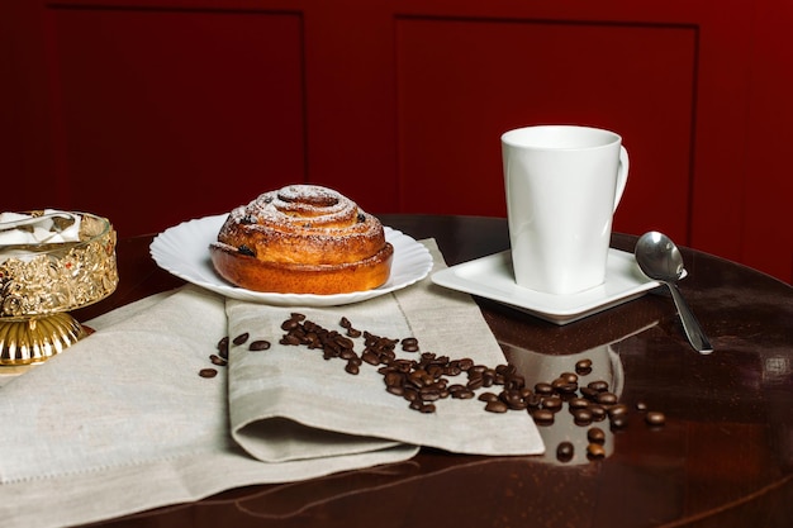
What's the distance to the cinnamon roll from the camera position (centimeters)? Return JSON.
Answer: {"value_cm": 106.4}
Measure the cinnamon roll @ (303,243) to the white scalloped plate @ (200,270), straight line. Give it in centimeters. Return JSON.
Answer: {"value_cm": 8.0}
What's the z-distance of the metal teaspoon from the camera (centimeters)? Return JSON.
Answer: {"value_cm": 110.0}
